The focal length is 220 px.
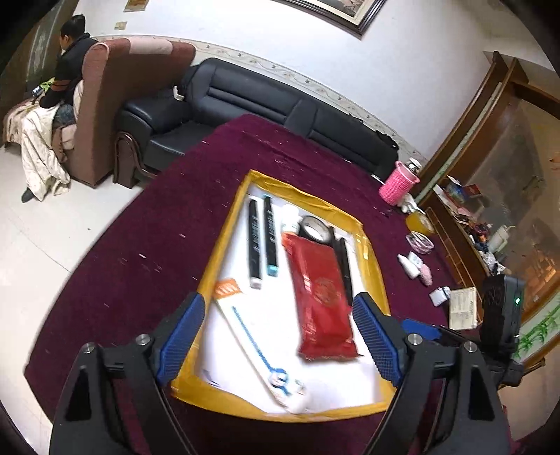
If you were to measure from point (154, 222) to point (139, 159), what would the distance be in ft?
3.737

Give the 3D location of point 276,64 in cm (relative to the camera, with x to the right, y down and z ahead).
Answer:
(-2.5, -134.4, 129.6)

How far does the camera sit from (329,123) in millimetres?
1400

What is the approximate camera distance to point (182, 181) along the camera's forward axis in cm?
29.2

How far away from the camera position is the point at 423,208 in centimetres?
144.3

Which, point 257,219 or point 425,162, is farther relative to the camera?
point 425,162

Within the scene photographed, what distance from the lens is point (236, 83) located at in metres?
1.212

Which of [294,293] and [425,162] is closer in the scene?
[294,293]

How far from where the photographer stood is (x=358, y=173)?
0.733 m

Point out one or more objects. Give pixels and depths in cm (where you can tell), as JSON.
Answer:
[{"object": "long white ointment box", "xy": [255, 342], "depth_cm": 17.4}, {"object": "red packet", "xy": [320, 297], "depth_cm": 23.5}, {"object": "yellow-rimmed white tray", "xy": [224, 241], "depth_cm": 21.1}, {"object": "leaflet", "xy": [462, 306]}, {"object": "small white bottle", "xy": [407, 266], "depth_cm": 42.5}, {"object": "black sofa", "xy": [245, 102], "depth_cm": 128.6}]

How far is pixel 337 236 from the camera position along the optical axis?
0.374m

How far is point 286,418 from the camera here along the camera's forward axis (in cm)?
12.6

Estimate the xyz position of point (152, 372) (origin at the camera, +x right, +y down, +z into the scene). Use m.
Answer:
(-0.043, 0.046, 0.052)

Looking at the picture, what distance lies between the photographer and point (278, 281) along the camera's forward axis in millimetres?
256

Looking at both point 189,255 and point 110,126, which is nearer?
point 189,255

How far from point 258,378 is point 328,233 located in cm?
24.5

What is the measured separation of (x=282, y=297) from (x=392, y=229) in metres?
0.449

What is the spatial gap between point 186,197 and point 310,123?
137.9 cm
